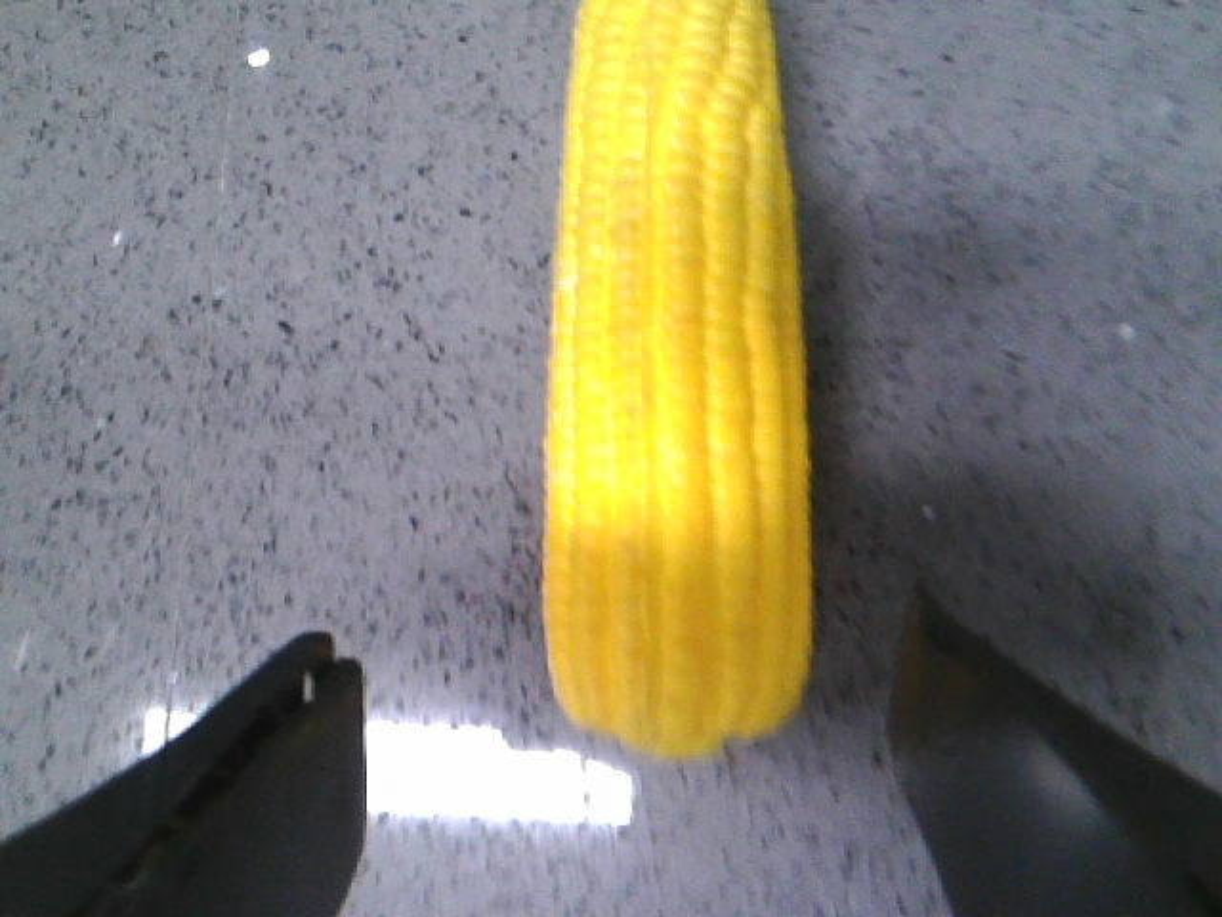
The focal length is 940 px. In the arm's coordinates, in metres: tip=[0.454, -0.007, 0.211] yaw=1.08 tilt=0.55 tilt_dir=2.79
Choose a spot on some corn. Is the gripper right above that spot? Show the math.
Corn: at (676, 568)
Going straight down, the gripper lands at: (650, 671)
Gap right in the image ≈ 0.005 m
Gap up in the image ≈ 0.018 m
Image right, in the arm's axes = (cos(yaw), sin(yaw)) = (cos(1.08), sin(1.08)) = (0.471, 0.882)
Image up, in the arm's axes = (-sin(yaw), cos(yaw)) = (-0.882, 0.471)
Move = gap right · image right + gap up · image up = 0.005 · (0.471, 0.882) + 0.018 · (-0.882, 0.471) = (-0.014, 0.013) m
Goal = tip + move = (0.454, -0.007) + (-0.014, 0.013) = (0.440, 0.006) m
Length of the move = √((-0.014)² + 0.013²) = 0.019 m
Lined up (within 0.02 m)? 0.019 < 0.02, so yes
